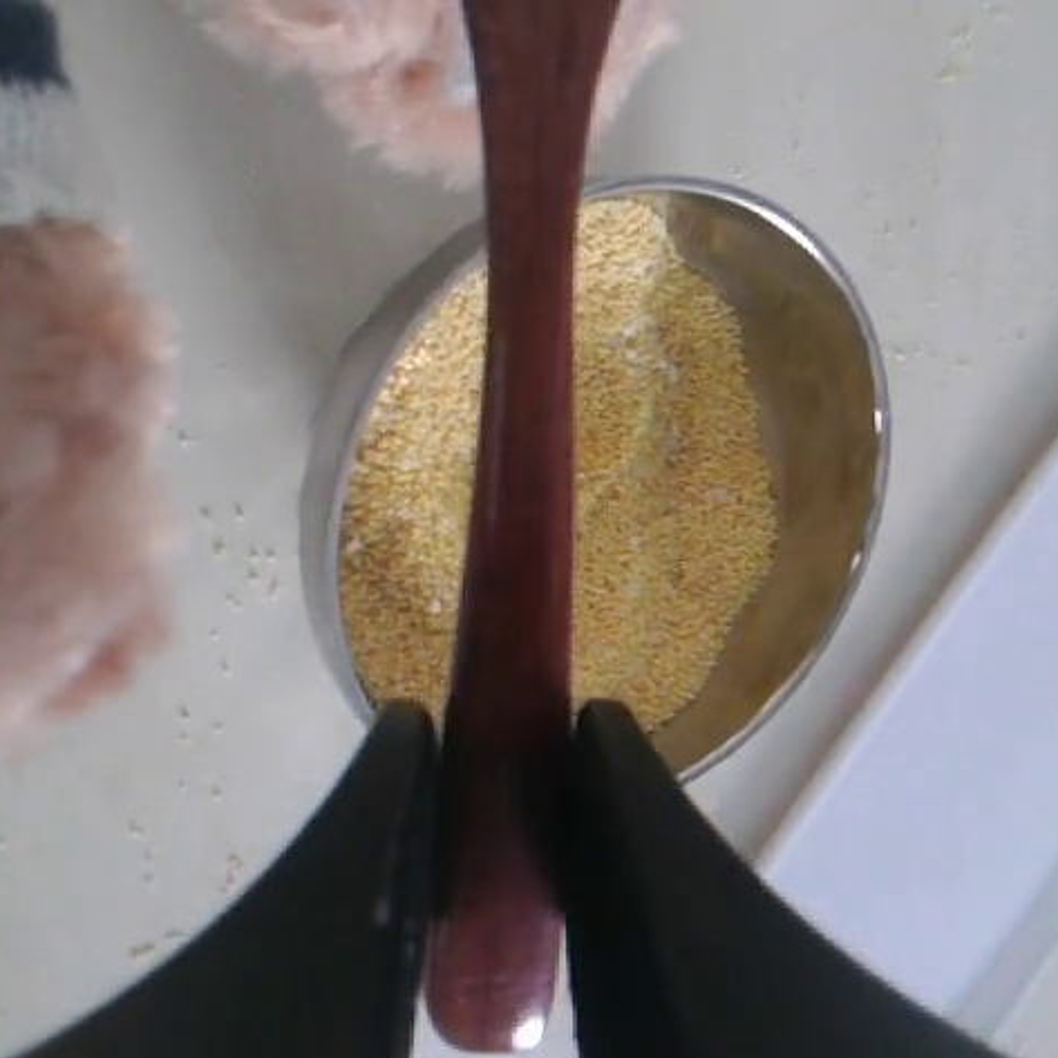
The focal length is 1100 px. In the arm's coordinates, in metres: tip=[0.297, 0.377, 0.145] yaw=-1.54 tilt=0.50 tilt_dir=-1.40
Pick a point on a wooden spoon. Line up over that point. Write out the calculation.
Wooden spoon: pixel (540, 50)
Where the gripper would land: (179, 460)
Offset right in the picture ≈ 0.003 m
Offset up in the picture ≈ 0.075 m
Picture right, in the arm's axes = (cos(yaw), sin(yaw)) = (cos(-1.54), sin(-1.54)) = (0.031, -1.000)
Picture up, in the arm's axes = (-sin(yaw), cos(yaw)) = (1.000, 0.031)
Move = offset right × picture right + offset up × picture up = 0.003 × (0.031, -1.000) + 0.075 × (1.000, 0.031) = (0.075, -0.001) m
New position = tip + move = (0.297, 0.377) + (0.075, -0.001) = (0.372, 0.376) m
Length of the move = √(0.075² + (-0.001)²) = 0.075 m
Lined up to begin with (within 0.02 m)? 0.075 ≥ 0.02, so no
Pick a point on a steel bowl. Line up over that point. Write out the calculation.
Steel bowl: pixel (813, 352)
Where the gripper would land: (179, 460)
Offset right in the picture ≈ 0.130 m
Offset up in the picture ≈ 0.025 m
Picture right, in the arm's axes = (cos(yaw), sin(yaw)) = (cos(-1.54), sin(-1.54)) = (0.031, -1.000)
Picture up, in the arm's axes = (-sin(yaw), cos(yaw)) = (1.000, 0.031)
Move = offset right × picture right + offset up × picture up = 0.130 × (0.031, -1.000) + 0.025 × (1.000, 0.031) = (0.029, -0.129) m
New position = tip + move = (0.297, 0.377) + (0.029, -0.129) = (0.326, 0.248) m
Length of the move = √(0.029² + (-0.129)²) = 0.132 m
Lined up to begin with (within 0.02 m)? 0.132 ≥ 0.02, so no
